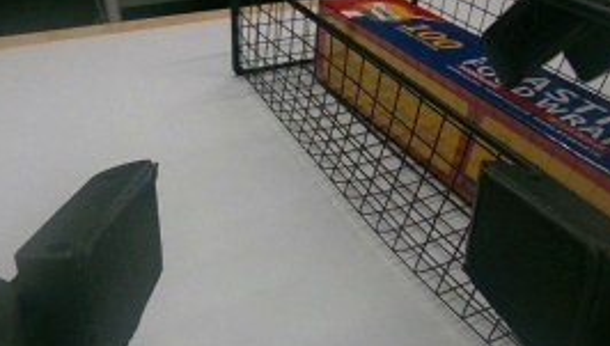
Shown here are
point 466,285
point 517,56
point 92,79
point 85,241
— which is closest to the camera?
point 85,241

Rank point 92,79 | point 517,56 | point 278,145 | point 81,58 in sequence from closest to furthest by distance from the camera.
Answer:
point 517,56 → point 278,145 → point 92,79 → point 81,58

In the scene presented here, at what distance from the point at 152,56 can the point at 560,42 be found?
289 mm

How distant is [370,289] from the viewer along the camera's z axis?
20.7 centimetres

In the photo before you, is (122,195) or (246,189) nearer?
(122,195)

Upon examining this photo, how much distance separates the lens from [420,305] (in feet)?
0.66

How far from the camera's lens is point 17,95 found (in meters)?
0.32

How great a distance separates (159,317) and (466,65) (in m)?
0.19

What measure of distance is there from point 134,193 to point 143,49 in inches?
12.92

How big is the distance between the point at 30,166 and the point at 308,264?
0.16 m

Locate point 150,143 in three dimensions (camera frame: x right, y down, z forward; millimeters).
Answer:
(-89, -17, 283)

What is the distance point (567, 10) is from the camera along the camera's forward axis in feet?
0.52

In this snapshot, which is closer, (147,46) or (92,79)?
(92,79)

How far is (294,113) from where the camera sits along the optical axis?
32.0cm

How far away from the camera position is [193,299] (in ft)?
0.64

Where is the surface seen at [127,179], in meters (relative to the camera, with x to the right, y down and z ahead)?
(-0.034, 0.001, 0.093)

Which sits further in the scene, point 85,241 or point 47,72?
point 47,72

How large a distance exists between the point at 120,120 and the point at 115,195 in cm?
23.1

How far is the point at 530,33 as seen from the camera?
0.18 meters

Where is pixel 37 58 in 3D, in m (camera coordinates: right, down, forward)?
(-0.196, -0.084, 0.362)

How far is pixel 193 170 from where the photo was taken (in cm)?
26.5

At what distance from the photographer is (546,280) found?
0.274ft

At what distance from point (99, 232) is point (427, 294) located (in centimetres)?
16.1
